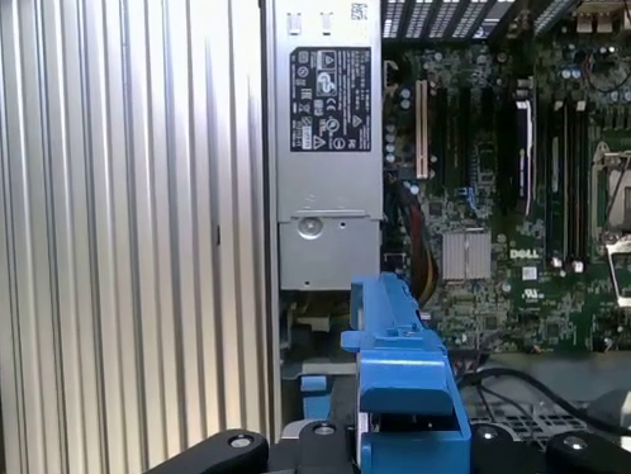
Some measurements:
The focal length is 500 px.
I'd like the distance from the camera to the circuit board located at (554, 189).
Maybe 43.5 centimeters.
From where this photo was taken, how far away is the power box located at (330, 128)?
Somewhere near 31.4 centimeters.
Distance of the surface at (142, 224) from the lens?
Close to 50.4 centimeters.
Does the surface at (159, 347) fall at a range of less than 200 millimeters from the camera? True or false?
false
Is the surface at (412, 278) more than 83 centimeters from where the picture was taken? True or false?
false
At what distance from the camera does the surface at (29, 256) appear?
The depth is 51.8 centimeters.
